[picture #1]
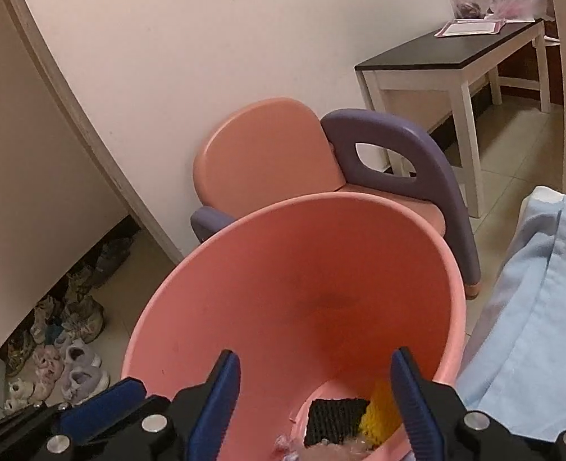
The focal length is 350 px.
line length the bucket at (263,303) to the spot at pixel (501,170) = 104.2cm
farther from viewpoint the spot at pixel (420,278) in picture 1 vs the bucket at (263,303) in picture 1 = the bucket at (263,303) in picture 1
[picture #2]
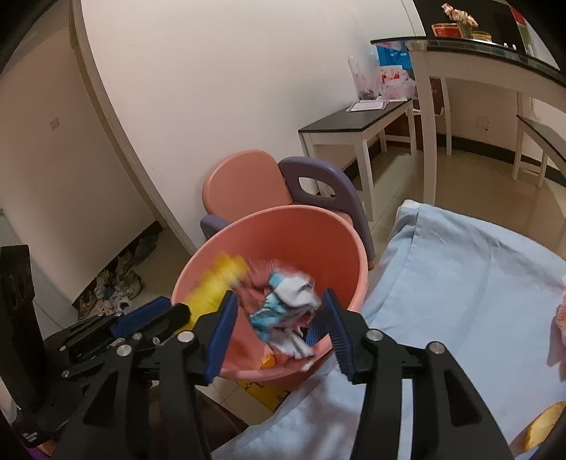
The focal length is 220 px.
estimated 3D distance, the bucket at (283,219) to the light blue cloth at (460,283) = 23.4cm
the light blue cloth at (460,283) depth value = 15.6cm
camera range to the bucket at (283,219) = 29.9cm
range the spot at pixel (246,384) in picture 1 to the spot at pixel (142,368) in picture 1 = 11.8cm
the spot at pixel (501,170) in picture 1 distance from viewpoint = 98.4cm
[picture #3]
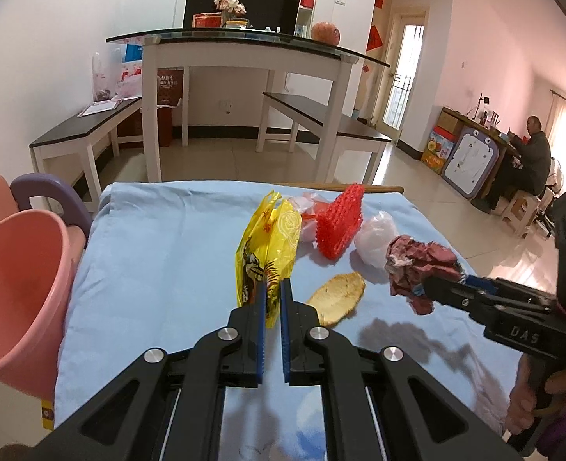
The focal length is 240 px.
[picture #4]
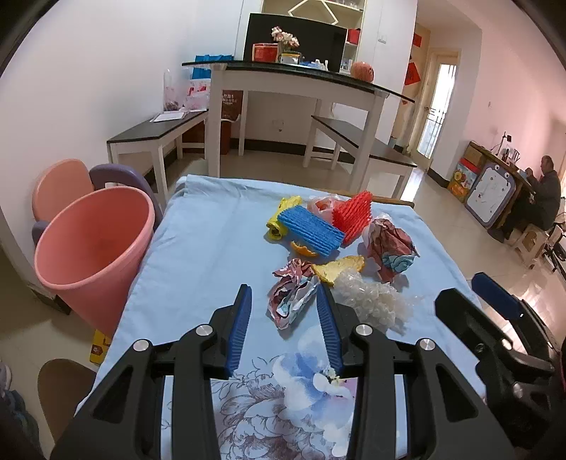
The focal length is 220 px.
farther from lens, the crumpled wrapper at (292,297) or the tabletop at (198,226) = the tabletop
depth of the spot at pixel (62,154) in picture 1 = 146.2cm
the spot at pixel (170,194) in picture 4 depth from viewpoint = 121.5cm
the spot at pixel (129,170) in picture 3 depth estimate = 124.8cm
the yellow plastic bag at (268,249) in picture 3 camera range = 13.7cm
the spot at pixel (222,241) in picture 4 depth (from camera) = 28.8cm
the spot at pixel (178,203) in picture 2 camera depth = 63.0cm
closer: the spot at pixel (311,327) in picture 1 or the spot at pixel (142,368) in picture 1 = the spot at pixel (142,368) in picture 1
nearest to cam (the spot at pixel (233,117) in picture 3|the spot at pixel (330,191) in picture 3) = the spot at pixel (330,191) in picture 3
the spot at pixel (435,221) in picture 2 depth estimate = 19.6cm
